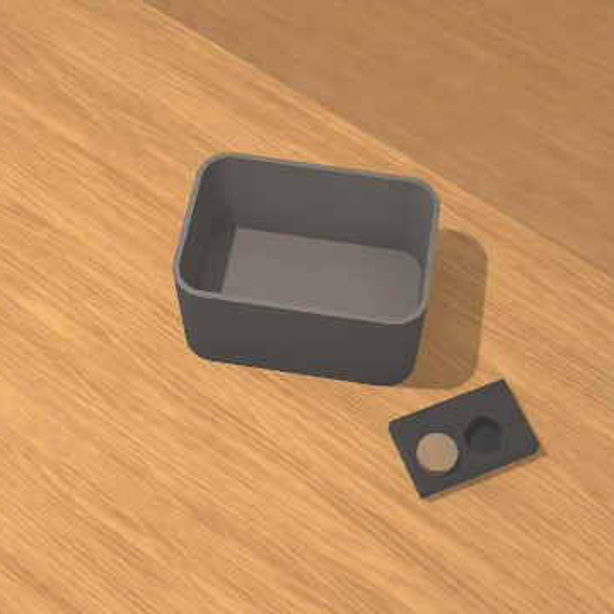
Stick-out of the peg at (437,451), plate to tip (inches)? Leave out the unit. 0.3
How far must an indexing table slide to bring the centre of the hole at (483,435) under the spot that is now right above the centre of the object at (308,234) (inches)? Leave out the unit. 6.3
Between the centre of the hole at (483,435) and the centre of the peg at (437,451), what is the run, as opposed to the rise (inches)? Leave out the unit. 1.4
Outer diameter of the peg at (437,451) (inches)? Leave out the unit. 1.0
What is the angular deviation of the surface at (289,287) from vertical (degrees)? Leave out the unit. 90
